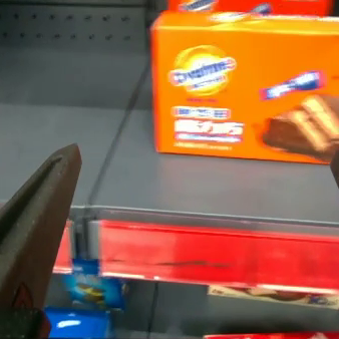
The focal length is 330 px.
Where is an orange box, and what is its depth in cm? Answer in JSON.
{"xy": [287, 86], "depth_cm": 24.4}
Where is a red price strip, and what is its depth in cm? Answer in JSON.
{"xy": [268, 252], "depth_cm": 22.7}
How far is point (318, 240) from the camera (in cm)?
22.2
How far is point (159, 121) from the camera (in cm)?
27.0
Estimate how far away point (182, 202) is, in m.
0.240
